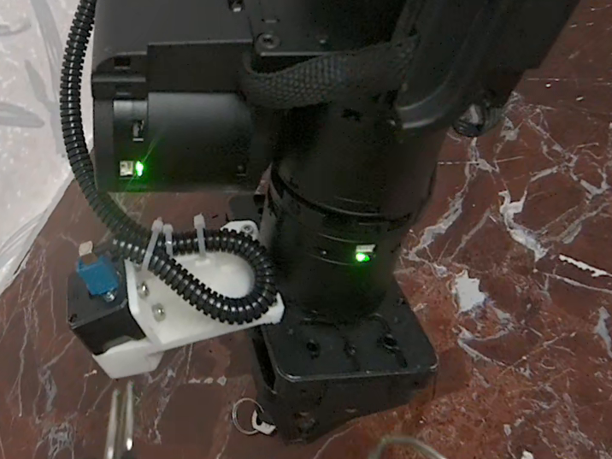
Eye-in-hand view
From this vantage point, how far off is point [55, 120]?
Approximately 559 millimeters
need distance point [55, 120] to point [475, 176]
Approximately 397 millimeters
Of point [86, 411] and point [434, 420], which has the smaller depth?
Point [434, 420]
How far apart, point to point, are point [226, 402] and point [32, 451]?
Approximately 163 millimeters
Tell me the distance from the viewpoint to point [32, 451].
Approximately 408 millimeters
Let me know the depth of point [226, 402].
Approximately 375 millimeters
